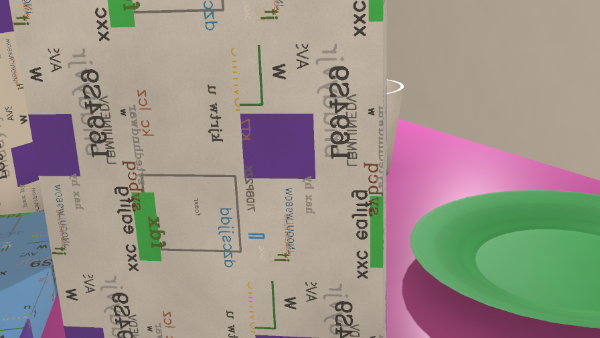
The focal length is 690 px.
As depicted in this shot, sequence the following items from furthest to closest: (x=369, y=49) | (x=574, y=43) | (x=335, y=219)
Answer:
(x=574, y=43) > (x=335, y=219) > (x=369, y=49)

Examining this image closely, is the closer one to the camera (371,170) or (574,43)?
(371,170)

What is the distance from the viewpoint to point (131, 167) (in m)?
0.326

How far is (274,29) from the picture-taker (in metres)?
0.295

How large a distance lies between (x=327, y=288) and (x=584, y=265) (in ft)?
0.773

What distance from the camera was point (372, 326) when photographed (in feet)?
1.099

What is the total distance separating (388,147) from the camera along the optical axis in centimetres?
67.6

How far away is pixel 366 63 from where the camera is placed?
294 mm

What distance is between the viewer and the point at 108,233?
339 mm

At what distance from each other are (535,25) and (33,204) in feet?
2.029

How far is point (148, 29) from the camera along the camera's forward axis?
304mm

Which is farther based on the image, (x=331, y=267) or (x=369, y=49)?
(x=331, y=267)

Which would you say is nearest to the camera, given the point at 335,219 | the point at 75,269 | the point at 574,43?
the point at 335,219

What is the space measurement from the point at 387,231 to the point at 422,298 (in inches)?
4.32

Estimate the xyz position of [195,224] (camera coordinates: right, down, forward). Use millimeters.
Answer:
(-50, 27, 331)

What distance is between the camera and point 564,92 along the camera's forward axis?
83.8cm

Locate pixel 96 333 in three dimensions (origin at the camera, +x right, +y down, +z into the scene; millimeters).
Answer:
(-106, 86, 360)

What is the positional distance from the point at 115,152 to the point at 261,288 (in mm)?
95

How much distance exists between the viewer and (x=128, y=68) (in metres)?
0.311

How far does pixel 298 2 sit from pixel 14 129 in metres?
0.390

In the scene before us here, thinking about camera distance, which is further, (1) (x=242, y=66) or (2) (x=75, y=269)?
(2) (x=75, y=269)

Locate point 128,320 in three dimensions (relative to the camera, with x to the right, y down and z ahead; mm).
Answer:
(-88, 78, 354)

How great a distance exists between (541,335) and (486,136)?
590 millimetres
